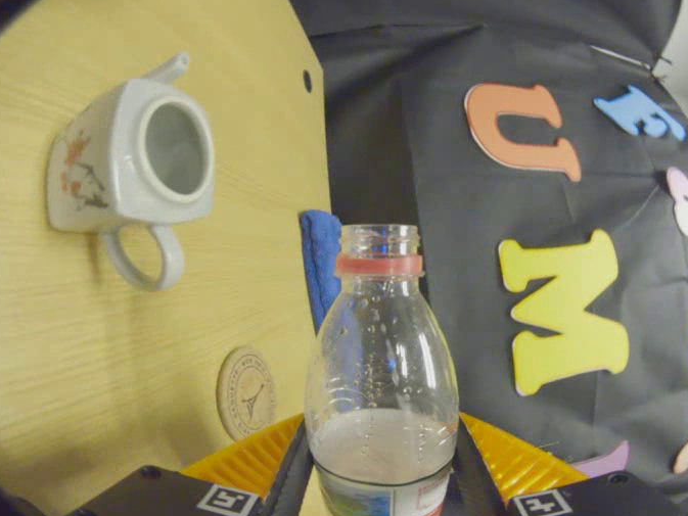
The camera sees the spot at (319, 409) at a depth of 0.11 meters.
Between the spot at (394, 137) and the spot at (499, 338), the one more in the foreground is the spot at (499, 338).
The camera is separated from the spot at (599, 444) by 0.46 meters.
